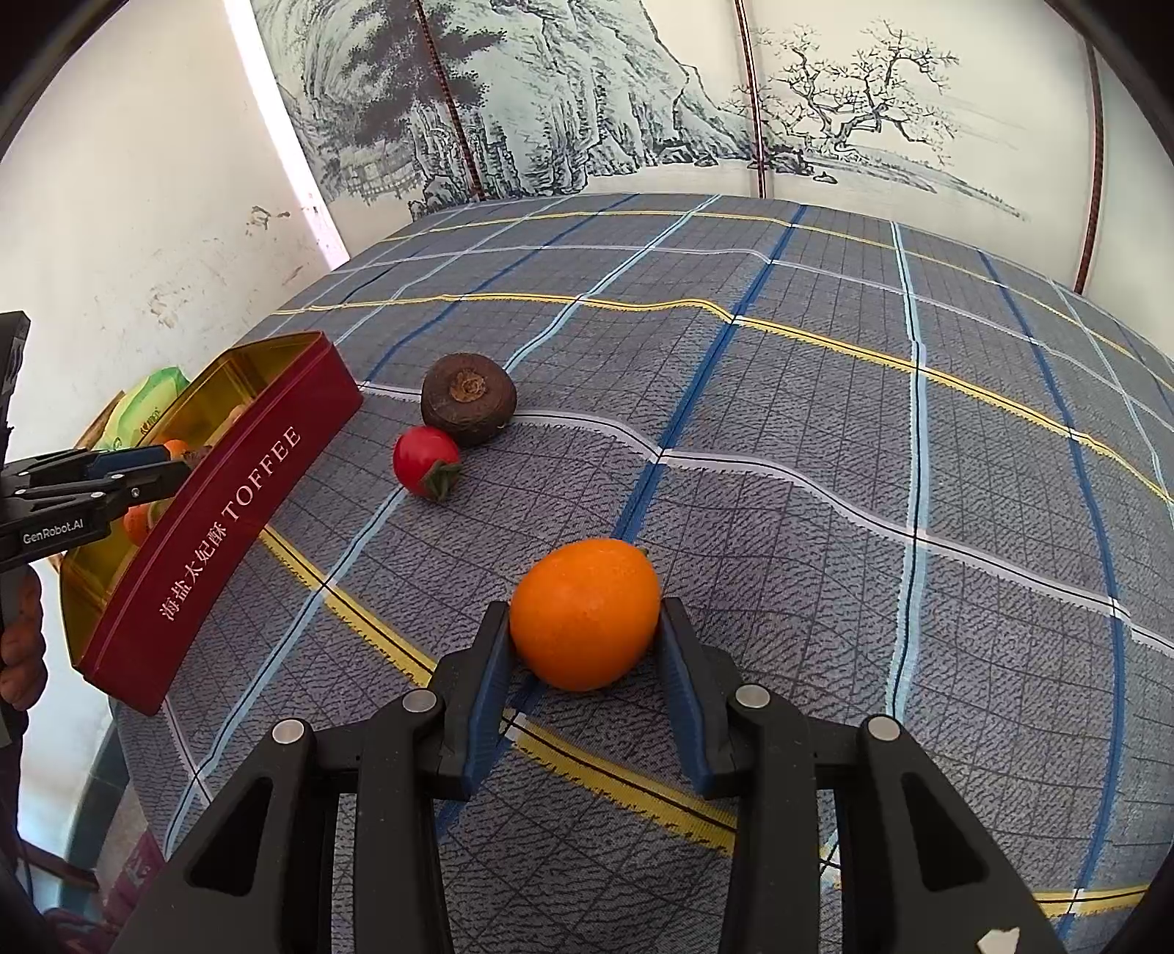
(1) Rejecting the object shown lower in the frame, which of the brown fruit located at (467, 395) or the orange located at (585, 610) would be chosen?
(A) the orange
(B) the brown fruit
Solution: (B)
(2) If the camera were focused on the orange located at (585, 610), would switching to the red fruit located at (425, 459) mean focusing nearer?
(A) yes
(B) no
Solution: (B)
